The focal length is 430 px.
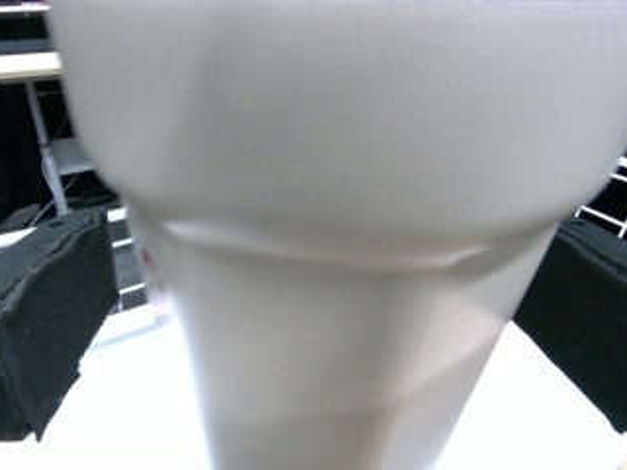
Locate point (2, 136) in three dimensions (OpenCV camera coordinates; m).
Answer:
(-1.249, -0.399, 1.607)

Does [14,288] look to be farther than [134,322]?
No

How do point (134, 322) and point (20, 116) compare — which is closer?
point (134, 322)

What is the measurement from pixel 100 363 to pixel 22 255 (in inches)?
4.38

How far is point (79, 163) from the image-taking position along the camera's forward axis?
1.676 m

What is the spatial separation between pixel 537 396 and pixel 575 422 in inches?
0.52

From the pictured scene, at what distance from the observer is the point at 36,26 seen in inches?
60.44

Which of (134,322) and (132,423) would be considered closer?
(132,423)

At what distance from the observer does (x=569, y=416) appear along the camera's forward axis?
161 mm

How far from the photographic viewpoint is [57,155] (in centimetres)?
160.0

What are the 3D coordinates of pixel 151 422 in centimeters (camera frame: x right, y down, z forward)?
(-5.7, 6.6, 14.6)

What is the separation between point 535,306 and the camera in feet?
0.282

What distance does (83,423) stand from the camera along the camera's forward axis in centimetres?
14.3

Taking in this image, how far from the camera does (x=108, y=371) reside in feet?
0.534

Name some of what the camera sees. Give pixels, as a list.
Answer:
- cup [336, 243]

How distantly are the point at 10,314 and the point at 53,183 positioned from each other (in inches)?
71.88

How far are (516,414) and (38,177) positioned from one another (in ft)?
6.710

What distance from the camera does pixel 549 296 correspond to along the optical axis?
0.274 ft
